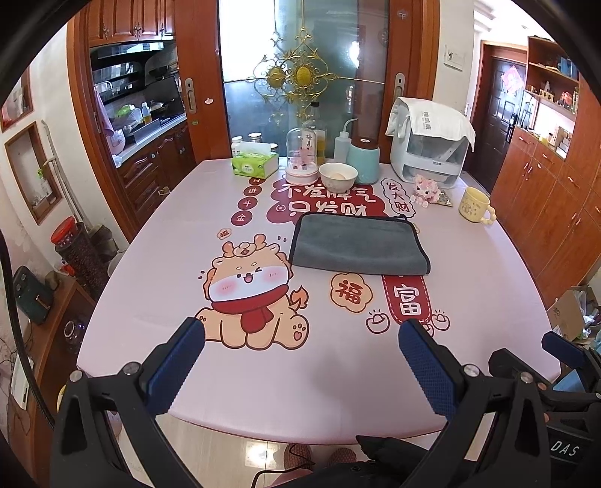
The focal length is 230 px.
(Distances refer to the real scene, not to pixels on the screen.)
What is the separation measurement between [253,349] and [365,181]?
589 mm

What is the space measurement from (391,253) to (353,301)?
0.492ft

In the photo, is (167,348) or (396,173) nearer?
(167,348)

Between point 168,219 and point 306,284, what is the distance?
452 millimetres

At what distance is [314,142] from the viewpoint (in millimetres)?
643

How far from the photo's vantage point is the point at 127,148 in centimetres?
114.9

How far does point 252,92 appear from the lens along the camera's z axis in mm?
709

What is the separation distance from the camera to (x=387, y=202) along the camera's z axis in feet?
2.08

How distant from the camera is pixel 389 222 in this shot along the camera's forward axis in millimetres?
552

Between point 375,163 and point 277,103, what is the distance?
44.7 cm

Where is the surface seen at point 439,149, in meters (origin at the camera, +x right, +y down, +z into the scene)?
(0.470, -0.352, 0.613)

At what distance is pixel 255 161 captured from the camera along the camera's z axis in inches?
27.09

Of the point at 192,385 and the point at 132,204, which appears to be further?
the point at 132,204

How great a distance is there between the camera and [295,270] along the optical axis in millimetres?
461

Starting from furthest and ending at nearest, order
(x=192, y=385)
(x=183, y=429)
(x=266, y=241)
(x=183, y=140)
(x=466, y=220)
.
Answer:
(x=183, y=140) → (x=183, y=429) → (x=466, y=220) → (x=266, y=241) → (x=192, y=385)

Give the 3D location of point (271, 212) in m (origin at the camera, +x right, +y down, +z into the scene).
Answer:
(-0.072, -0.111, 0.597)

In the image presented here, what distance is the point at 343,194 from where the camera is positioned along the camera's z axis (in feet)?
2.15

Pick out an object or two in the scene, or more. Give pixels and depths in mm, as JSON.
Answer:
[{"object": "table", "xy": [157, 286], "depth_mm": 430}]
